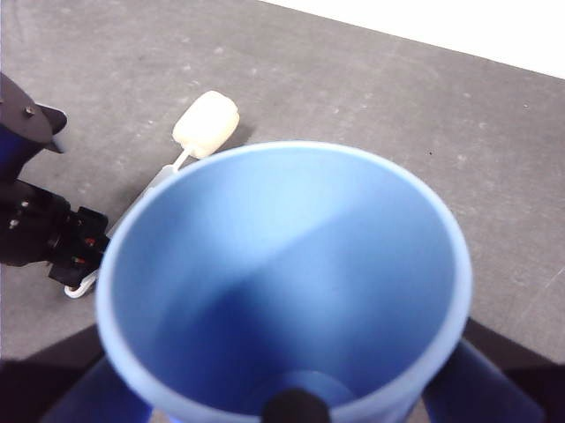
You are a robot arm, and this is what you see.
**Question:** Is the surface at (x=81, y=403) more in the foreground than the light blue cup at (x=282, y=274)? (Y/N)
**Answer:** Y.

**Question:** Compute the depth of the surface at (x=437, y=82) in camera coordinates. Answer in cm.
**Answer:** 62.7 cm.

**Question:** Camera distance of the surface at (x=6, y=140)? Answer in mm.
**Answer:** 242 mm.

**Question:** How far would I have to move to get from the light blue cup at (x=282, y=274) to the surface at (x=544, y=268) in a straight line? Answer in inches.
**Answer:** 15.5 in.

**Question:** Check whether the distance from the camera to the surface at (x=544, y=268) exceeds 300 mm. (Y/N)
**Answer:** Y.

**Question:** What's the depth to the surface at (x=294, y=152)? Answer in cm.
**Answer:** 10.6 cm.

